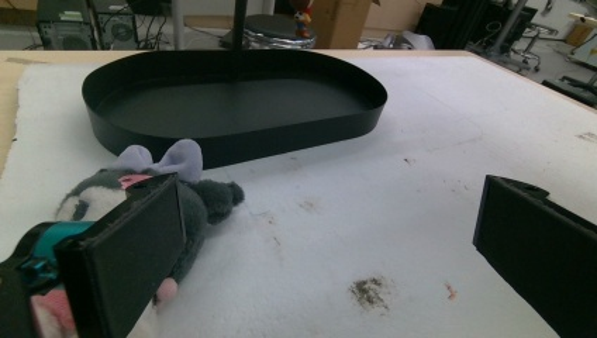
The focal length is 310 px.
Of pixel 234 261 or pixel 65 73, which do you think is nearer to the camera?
pixel 234 261

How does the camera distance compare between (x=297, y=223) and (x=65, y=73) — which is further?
(x=65, y=73)

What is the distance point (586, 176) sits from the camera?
34.7cm

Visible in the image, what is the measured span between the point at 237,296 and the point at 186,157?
80 millimetres

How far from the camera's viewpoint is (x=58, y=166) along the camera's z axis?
0.689 ft

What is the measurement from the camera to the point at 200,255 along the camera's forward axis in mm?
179

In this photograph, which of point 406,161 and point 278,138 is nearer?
point 278,138

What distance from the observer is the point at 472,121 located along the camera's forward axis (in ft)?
1.328

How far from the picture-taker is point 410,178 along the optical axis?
11.00 inches

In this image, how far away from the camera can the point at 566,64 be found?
296.5cm

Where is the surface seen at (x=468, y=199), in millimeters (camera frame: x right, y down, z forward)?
(151, 27, 271)

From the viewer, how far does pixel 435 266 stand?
0.677 ft

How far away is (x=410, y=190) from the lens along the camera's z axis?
265mm

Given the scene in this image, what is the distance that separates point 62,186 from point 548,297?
24.7 centimetres

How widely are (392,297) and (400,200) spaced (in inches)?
3.59

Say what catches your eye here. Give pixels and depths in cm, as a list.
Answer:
- lilac bow (185, 159): 16.4 cm

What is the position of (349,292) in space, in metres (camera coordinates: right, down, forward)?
(0.030, 0.072, 0.179)

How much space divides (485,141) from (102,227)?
40.6 cm
